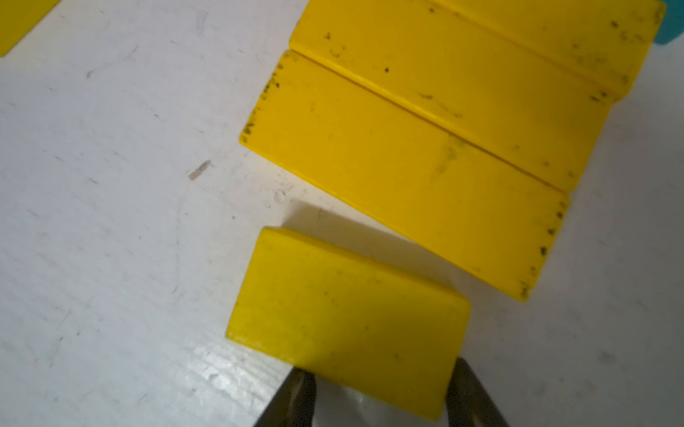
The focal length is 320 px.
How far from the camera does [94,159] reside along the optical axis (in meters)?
0.12

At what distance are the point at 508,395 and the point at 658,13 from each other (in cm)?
11.1

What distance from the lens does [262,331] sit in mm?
91

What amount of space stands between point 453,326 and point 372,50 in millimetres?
74

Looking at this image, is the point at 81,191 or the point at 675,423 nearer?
the point at 675,423

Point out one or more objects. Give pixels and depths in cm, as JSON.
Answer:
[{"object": "short yellow block", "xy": [351, 322], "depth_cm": 8.7}]

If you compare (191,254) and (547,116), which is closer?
(547,116)

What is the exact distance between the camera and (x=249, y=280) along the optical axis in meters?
0.09

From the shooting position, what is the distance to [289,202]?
0.11m

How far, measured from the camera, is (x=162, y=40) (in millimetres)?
116

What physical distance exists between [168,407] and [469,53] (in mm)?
134

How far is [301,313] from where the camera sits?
89mm

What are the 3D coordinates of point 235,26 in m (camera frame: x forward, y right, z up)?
(0.112, -0.036, 0.060)

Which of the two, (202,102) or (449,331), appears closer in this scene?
(449,331)

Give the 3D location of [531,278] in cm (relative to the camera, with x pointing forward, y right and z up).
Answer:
(8.1, 5.0, -1.6)

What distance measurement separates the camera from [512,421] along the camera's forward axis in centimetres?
9.4

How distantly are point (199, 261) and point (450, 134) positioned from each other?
8.6 centimetres

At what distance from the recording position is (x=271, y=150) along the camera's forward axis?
0.09 metres
